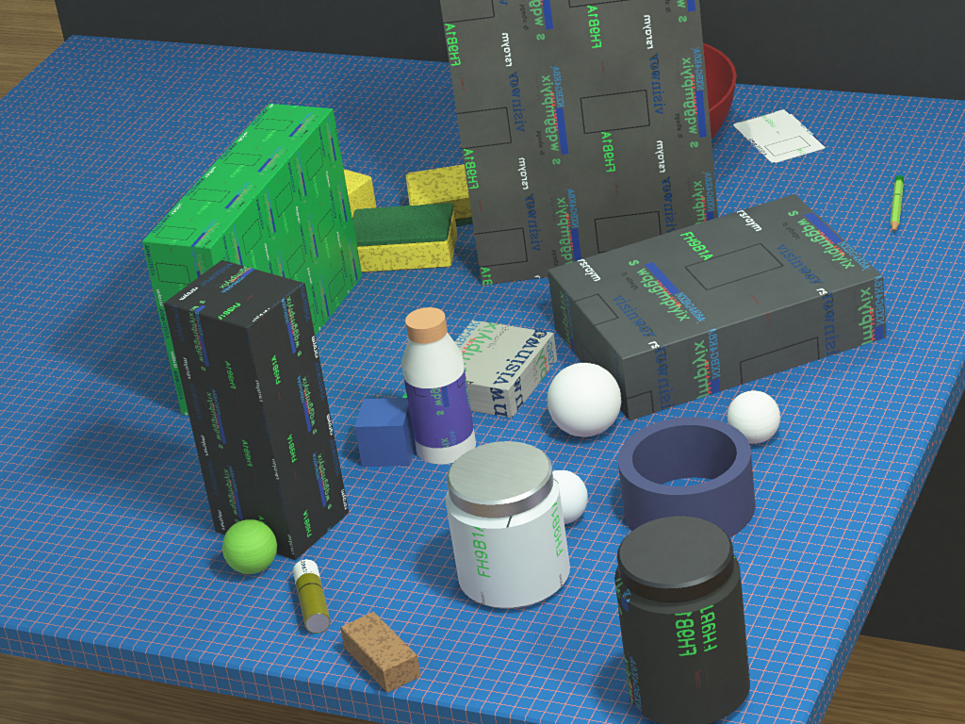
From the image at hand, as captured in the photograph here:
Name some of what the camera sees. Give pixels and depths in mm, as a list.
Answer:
- box (717,304): 1997 mm

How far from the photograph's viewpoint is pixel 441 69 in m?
2.532

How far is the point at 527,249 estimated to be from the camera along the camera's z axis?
7.087 ft

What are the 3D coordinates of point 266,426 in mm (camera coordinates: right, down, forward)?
(-154, 46, 1821)

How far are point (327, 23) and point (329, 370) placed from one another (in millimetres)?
590

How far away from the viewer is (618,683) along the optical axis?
1.726m

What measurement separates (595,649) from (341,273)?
0.537 m

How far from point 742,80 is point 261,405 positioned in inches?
31.12

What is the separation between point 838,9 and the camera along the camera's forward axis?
2.343 m

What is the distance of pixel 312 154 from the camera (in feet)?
6.895

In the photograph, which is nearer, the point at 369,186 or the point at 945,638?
the point at 369,186

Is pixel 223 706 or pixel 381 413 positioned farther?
pixel 223 706

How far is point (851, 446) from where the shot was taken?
1.919 m

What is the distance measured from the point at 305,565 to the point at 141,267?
51.7 centimetres

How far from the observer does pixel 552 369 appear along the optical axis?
81.01 inches

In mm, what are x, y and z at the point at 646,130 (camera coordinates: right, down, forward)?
(134, -190, 2102)

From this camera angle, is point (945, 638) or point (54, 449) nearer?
point (54, 449)

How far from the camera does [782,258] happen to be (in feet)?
6.700
